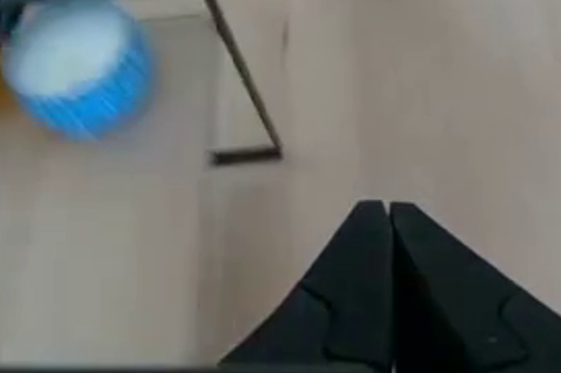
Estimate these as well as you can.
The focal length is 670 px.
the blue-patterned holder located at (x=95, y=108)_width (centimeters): 6.5
